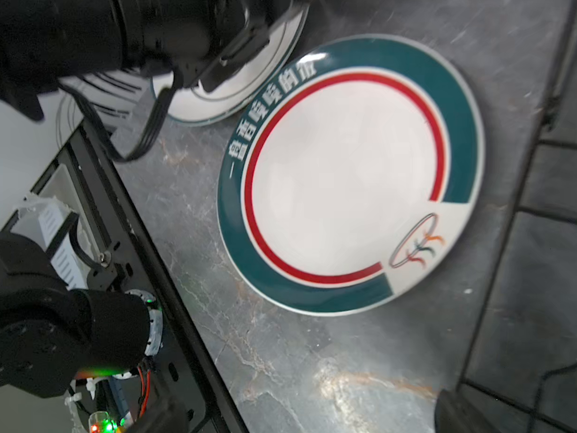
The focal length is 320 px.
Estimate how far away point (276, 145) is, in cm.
27.5
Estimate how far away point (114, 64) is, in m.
0.174
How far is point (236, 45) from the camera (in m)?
0.207
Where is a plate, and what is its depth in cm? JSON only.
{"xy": [352, 171], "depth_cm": 24.0}
